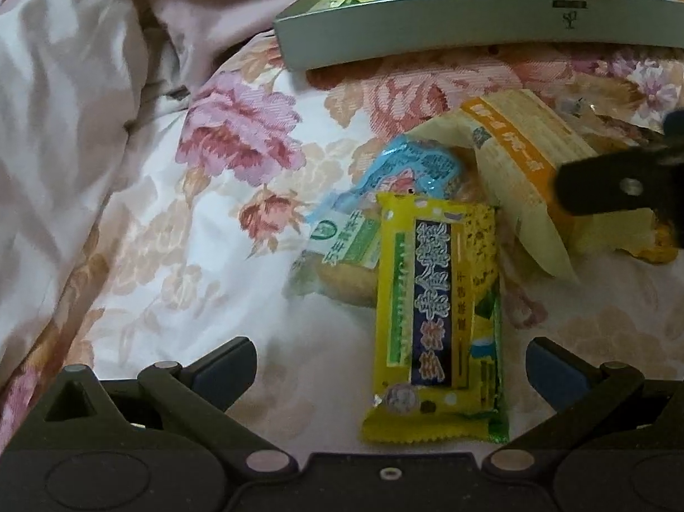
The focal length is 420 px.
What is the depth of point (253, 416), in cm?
15.8
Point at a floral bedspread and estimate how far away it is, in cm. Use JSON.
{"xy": [192, 247], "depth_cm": 23.9}
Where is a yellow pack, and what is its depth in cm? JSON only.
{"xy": [437, 353], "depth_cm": 15.4}
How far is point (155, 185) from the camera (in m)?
0.292
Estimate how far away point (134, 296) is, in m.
0.220
